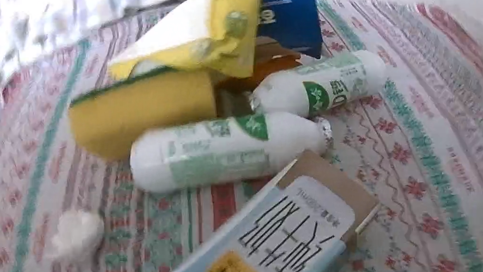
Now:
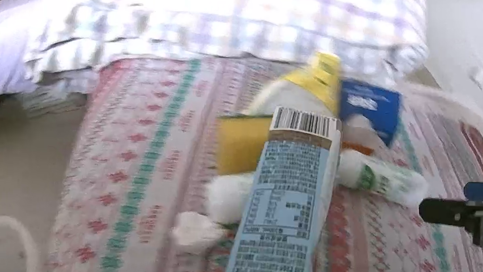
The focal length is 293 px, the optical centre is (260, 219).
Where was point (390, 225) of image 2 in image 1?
[345, 142]
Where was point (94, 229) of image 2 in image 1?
[0, 263]
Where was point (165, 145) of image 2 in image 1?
[54, 144]
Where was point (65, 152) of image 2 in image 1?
hidden
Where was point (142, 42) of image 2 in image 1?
[30, 47]
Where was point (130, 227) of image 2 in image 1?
[26, 248]
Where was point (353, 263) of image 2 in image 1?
hidden
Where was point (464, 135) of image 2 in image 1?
[428, 18]
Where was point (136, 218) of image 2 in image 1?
[30, 236]
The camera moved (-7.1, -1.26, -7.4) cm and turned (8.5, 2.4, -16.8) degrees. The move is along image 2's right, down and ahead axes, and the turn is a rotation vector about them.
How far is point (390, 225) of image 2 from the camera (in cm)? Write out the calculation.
Same point in image 1: (345, 142)
Lens distortion: too large to triangulate
Depth by eye ≈ 27.2 cm
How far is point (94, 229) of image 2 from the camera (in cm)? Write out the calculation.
Same point in image 1: (0, 263)
Lens distortion: too large to triangulate
Depth by eye ≈ 22.0 cm
